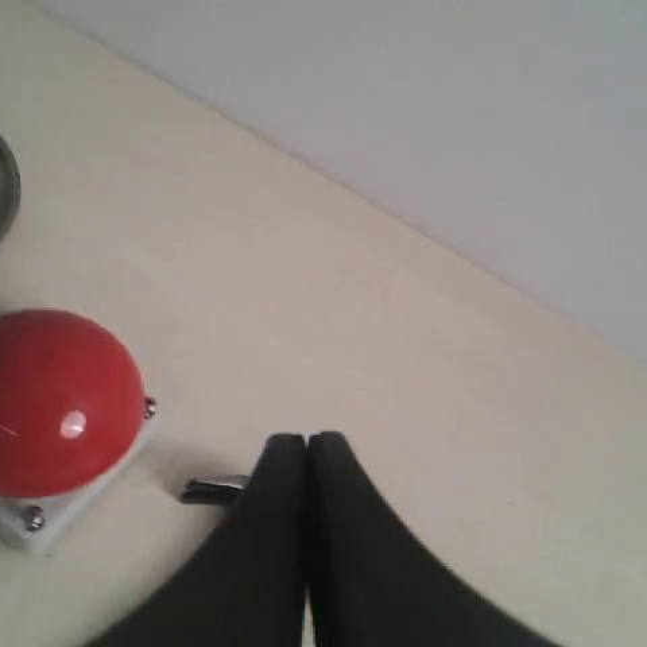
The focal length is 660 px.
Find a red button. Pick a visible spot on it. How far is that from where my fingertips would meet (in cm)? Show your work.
Where the fingertips would meet: pixel (309, 484), depth ≈ 12.0 cm
Red button: pixel (30, 410), depth ≈ 27.3 cm
Forward = object depth - fingertip depth = 27.3 - 12.0 = 15.3 cm
Right of the fingertips ≈ -11.2 cm
Down from the fingertips ≈ 1.2 cm
Distance = sqrt(forward^2 + right^2 + down^2) = sqrt(15.3^2 + (-11.2)^2 + 1.2^2) = 19.0 cm
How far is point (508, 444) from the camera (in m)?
0.42
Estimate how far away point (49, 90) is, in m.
0.52
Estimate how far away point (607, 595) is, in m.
0.38
